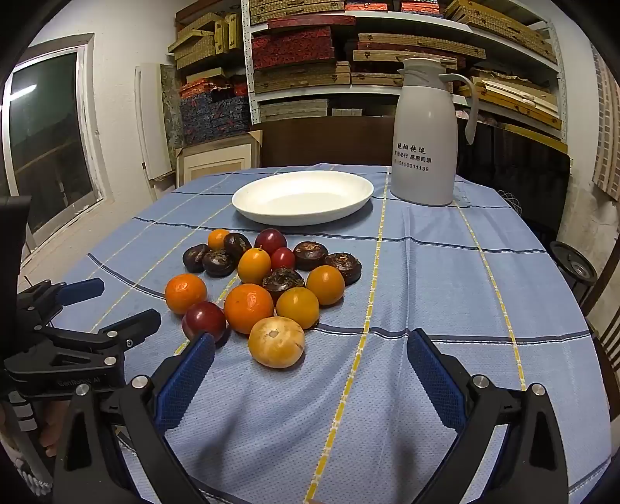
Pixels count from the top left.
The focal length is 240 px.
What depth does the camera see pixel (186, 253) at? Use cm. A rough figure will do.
29 centimetres
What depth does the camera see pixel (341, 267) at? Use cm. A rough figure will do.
25 centimetres
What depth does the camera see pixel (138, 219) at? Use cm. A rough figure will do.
48 centimetres
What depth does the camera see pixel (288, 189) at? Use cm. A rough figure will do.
50 centimetres
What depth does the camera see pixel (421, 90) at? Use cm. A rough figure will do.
31 centimetres
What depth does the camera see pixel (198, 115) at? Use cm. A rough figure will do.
126 centimetres
